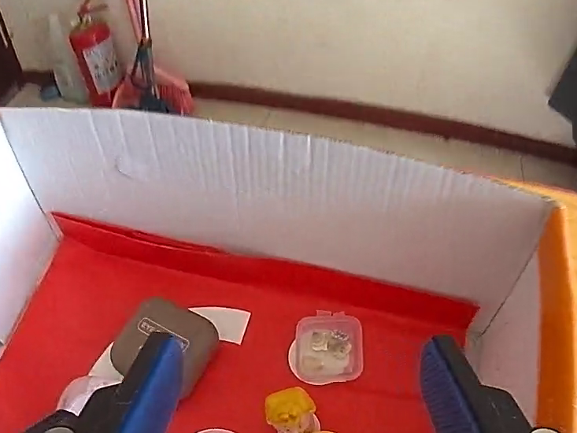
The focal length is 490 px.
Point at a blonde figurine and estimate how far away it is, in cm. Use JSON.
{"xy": [290, 411], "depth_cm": 18.6}
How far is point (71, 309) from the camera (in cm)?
26.2
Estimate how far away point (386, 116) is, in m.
1.39
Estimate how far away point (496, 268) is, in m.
0.21
